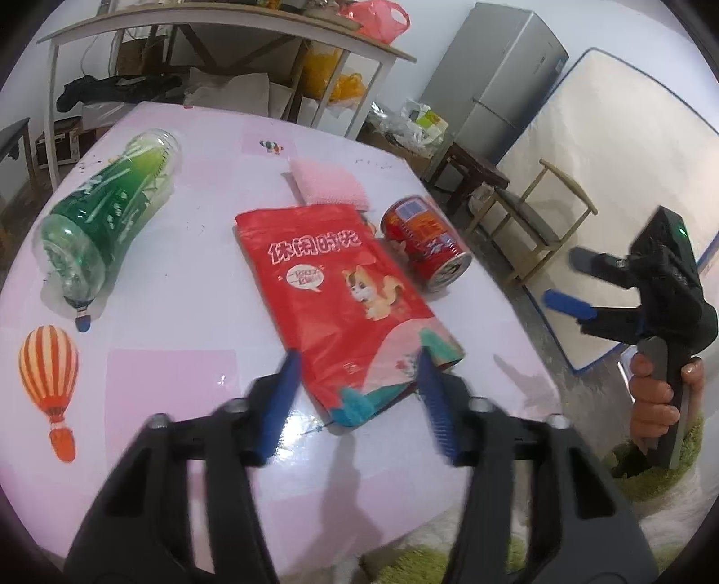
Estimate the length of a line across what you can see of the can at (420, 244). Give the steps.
Physical size ≈ 5.6 cm
Edge pixels: (405, 257), (447, 223)
Size in the image = √((447 − 405)² + (257 − 223)²) = 54 px
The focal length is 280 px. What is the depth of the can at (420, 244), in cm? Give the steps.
Depth = focal length × physical size / size in the image = 280 × 5.6 / 54 = 29.0 cm
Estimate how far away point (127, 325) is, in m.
0.139
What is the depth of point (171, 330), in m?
0.155
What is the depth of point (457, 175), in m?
1.774
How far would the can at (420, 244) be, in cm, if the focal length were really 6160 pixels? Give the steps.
Depth = focal length × physical size / size in the image = 6160 × 5.6 / 54 = 638.8 cm
